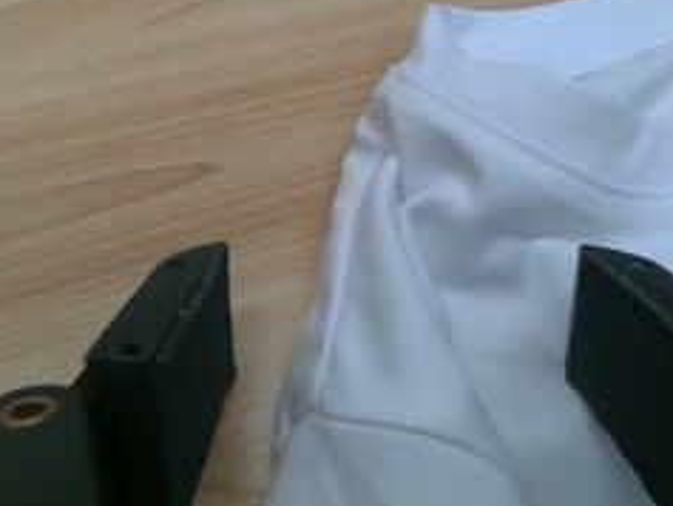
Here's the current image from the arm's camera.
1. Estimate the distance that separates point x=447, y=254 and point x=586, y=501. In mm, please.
45mm
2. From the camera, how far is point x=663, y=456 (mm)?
71mm
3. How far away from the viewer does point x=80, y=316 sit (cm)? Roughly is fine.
11cm
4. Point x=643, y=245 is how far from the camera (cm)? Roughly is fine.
10cm
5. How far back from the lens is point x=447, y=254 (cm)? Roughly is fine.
10cm
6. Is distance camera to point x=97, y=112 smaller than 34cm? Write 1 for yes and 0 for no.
1
